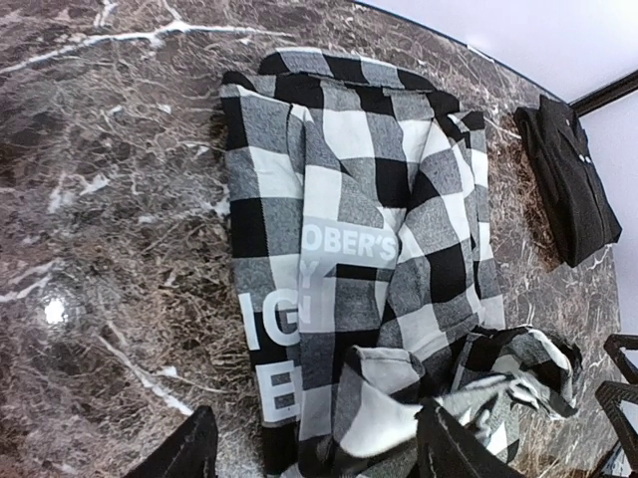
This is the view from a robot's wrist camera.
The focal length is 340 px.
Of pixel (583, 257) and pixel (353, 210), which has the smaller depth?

Pixel (353, 210).

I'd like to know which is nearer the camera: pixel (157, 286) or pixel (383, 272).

Pixel (157, 286).

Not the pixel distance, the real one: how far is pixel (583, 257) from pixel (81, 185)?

About 0.553 m.

